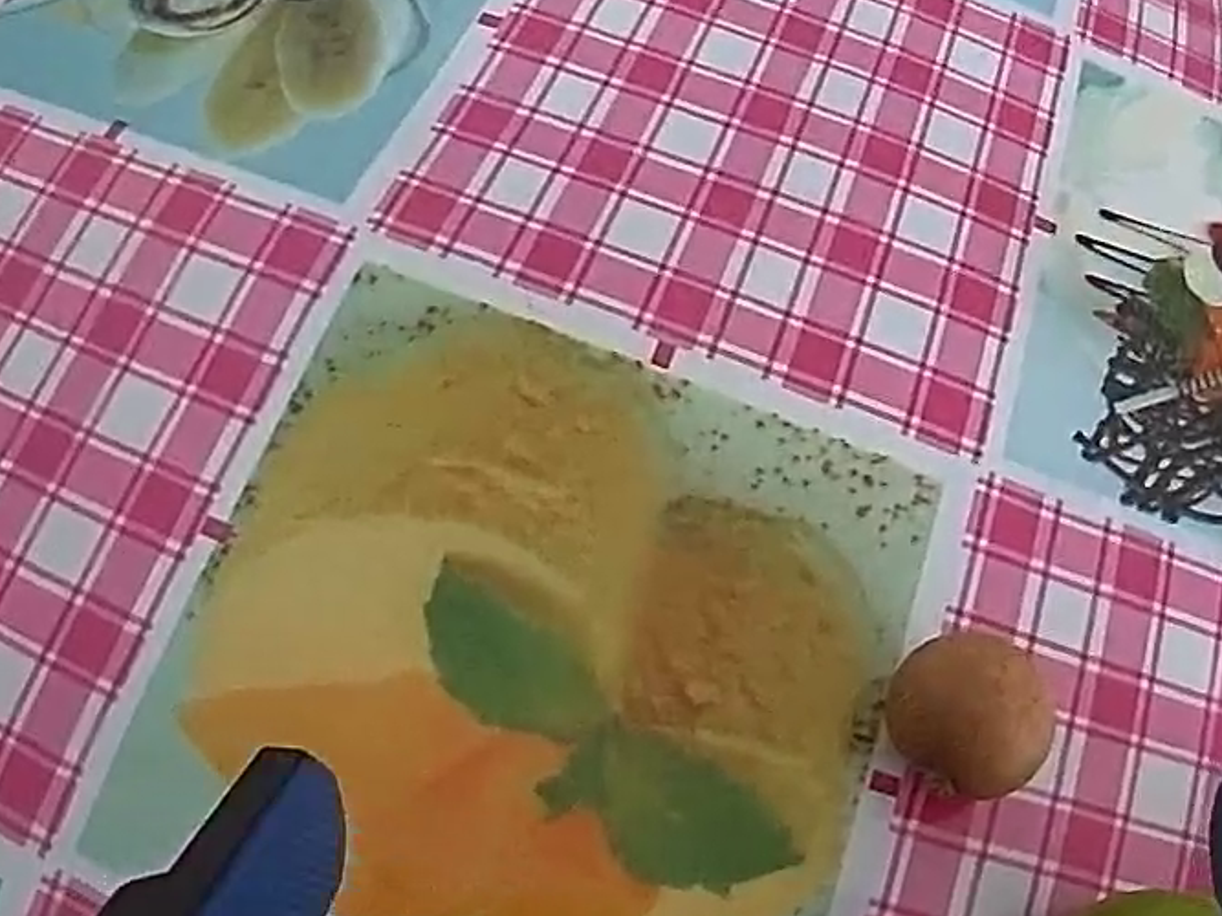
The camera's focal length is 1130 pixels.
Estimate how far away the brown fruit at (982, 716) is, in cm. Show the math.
Physical span ≈ 2.7 cm
Edges: (902, 664), (1046, 758)
Span in pixels = √((1046 - 902)² + (758 - 664)²) = 172 px
Distance = focal length · physical span / span in pixels = 1130 · 2.7 / 172 = 17.7 cm
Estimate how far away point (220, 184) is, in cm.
19.7
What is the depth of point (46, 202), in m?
0.186
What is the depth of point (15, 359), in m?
0.173
